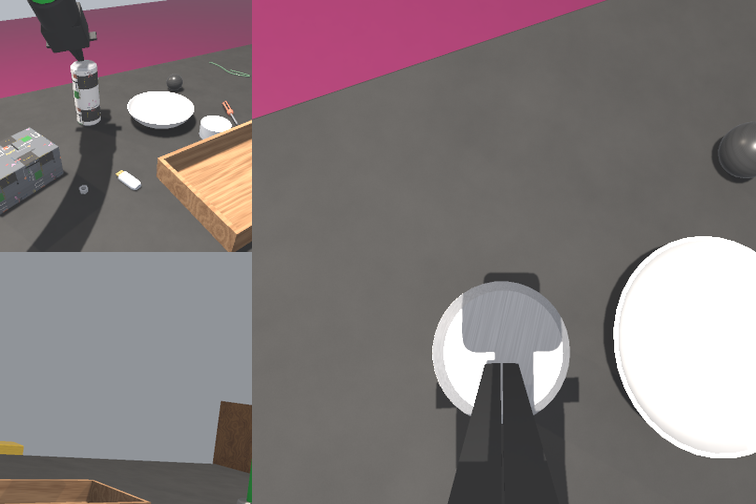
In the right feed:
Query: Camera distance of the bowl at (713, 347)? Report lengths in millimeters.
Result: 304 millimeters
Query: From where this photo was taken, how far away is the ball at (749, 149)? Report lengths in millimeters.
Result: 302 millimeters
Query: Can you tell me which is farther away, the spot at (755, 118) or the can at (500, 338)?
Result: the spot at (755, 118)
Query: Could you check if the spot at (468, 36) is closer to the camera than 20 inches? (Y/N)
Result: N
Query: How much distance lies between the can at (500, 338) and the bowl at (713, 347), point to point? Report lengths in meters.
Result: 0.221 meters
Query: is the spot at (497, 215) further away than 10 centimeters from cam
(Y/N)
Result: Y
